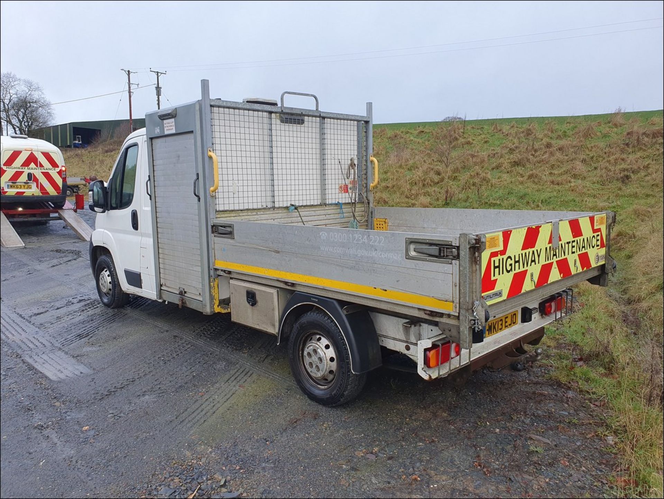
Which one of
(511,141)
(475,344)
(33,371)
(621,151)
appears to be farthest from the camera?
(511,141)

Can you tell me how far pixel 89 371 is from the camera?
523cm

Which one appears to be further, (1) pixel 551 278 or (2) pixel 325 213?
(2) pixel 325 213

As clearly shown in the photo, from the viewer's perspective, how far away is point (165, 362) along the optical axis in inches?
217

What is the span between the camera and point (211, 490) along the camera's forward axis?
330 cm

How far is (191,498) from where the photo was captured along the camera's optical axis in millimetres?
3211

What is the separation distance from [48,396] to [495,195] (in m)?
12.7

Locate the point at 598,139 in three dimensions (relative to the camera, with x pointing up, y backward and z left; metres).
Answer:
(3.93, -18.45, -9.55)

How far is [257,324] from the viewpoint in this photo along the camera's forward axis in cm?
504

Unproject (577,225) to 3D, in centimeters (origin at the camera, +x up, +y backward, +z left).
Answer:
(20, -433, -206)

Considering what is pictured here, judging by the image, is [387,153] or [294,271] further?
[387,153]

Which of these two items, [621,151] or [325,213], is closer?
[325,213]

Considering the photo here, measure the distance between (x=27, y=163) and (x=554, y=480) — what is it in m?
3.57

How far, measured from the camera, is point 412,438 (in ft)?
12.9

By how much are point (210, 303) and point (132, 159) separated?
2338 mm

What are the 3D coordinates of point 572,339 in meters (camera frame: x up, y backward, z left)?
(-1.02, -5.85, -2.73)

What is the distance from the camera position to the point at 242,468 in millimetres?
3553

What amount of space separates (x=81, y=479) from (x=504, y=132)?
74.8 ft

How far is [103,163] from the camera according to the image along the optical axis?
24.8 meters

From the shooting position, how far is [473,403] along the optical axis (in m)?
4.46

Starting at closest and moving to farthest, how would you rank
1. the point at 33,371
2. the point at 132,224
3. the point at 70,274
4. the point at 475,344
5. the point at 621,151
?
1. the point at 475,344
2. the point at 33,371
3. the point at 132,224
4. the point at 70,274
5. the point at 621,151

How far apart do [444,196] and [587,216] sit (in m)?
11.4

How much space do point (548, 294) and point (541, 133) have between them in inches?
756
